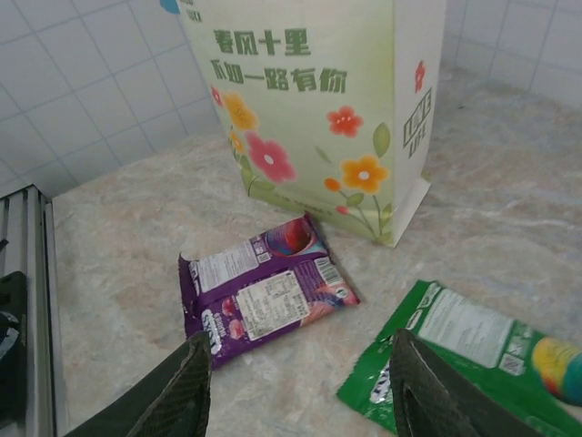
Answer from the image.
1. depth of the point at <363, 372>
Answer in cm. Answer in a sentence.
The camera is 29.0 cm from the point at <363, 372>.
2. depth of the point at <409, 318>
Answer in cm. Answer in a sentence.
The camera is 30.8 cm from the point at <409, 318>.
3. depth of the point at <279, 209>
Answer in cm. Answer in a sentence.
The camera is 45.2 cm from the point at <279, 209>.
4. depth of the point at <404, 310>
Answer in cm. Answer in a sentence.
The camera is 32.1 cm from the point at <404, 310>.
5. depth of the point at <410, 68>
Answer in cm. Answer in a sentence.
The camera is 26.6 cm from the point at <410, 68>.
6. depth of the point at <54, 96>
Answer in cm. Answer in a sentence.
The camera is 54.6 cm from the point at <54, 96>.
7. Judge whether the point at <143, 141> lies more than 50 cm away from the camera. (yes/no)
yes
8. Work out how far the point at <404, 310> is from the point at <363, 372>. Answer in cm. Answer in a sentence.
That's roughly 6.8 cm.
